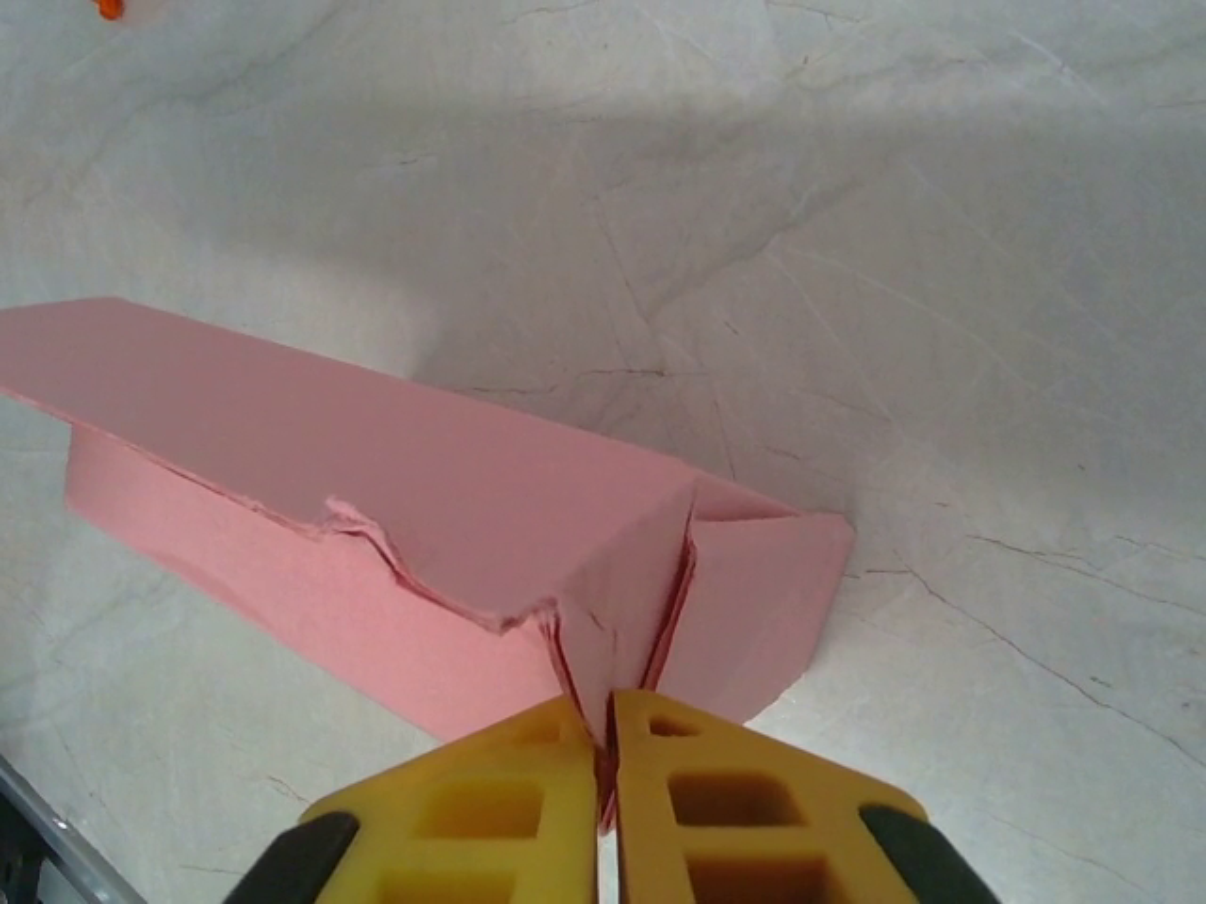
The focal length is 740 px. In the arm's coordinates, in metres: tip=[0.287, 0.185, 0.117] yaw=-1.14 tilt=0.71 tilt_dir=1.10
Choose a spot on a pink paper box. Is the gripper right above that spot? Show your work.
Pink paper box: pixel (475, 560)
Spot straight below the gripper: (727, 665)
Offset right in the image ≈ -0.008 m
Offset up in the image ≈ 0.023 m
Image right, in the arm's axes = (cos(yaw), sin(yaw)) = (cos(-1.14), sin(-1.14)) = (0.418, -0.909)
Image up, in the arm's axes = (-sin(yaw), cos(yaw)) = (0.909, 0.418)
Move = offset right * image right + offset up * image up = -0.008 * (0.418, -0.909) + 0.023 * (0.909, 0.418) = (0.018, 0.017) m
New position = tip + move = (0.287, 0.185) + (0.018, 0.017) = (0.305, 0.202) m
Length of the move = sqrt(0.018^2 + 0.017^2) = 0.025 m
Lined up (within 0.02 m)? 0.025 >= 0.02, so no
